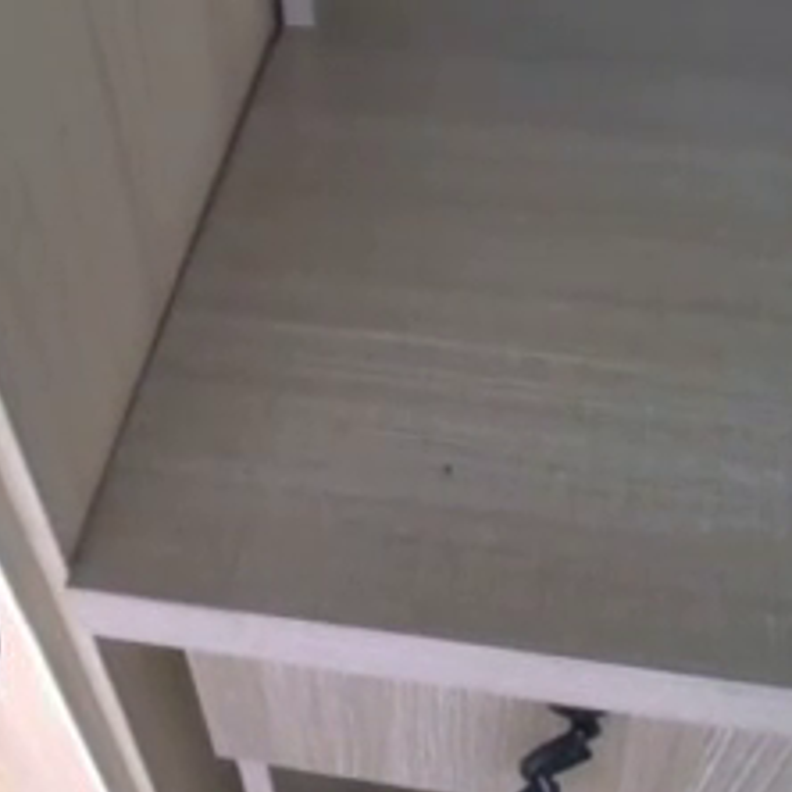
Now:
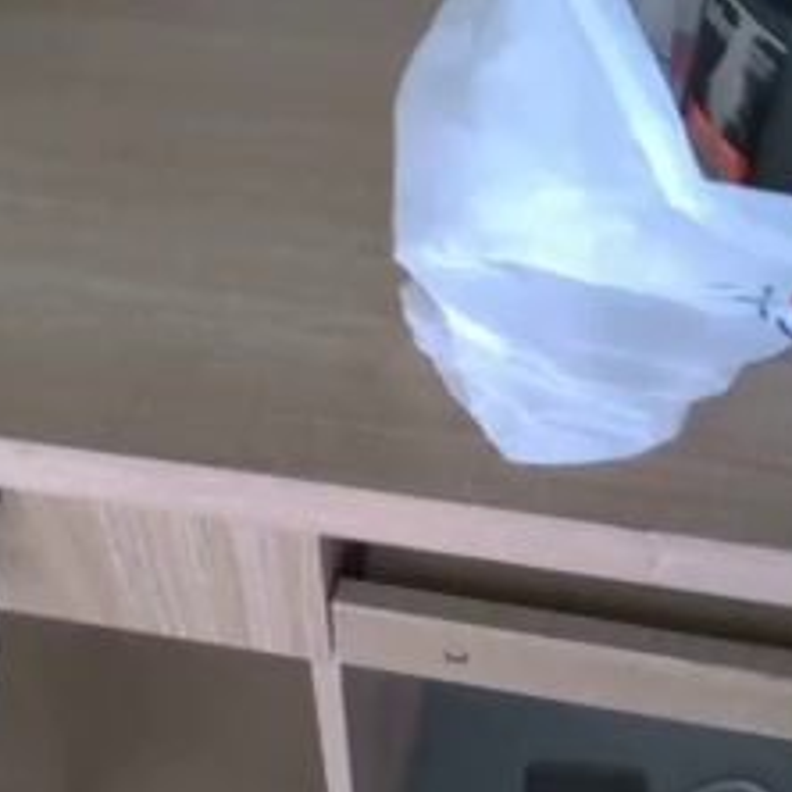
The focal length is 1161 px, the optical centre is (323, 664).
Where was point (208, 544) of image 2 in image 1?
out of view
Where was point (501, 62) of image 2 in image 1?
out of view
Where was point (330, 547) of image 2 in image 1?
out of view
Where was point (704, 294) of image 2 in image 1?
out of view
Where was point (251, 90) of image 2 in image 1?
out of view
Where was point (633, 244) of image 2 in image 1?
out of view
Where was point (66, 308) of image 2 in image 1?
[714, 506]
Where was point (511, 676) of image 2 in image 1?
out of view
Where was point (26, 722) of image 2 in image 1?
out of view
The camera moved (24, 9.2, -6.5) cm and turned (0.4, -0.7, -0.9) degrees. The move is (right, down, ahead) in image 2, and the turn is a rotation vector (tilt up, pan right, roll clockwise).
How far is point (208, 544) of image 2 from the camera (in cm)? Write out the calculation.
Match in image 1: out of view, so can't triangulate
Depth by eye ≈ 47.5 cm
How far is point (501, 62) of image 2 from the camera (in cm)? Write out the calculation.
Match in image 1: out of view, so can't triangulate
Depth by eye ≈ 33.0 cm
